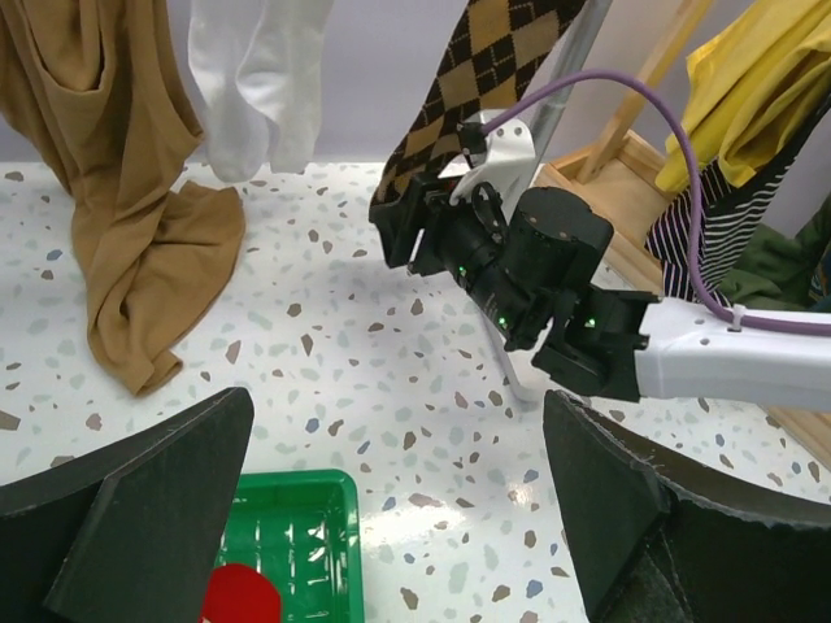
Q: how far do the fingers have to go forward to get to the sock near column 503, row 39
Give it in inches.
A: approximately 11.5 inches
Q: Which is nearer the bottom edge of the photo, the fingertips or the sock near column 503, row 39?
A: the fingertips
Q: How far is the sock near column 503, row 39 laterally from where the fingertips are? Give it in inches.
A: 2.6 inches to the right
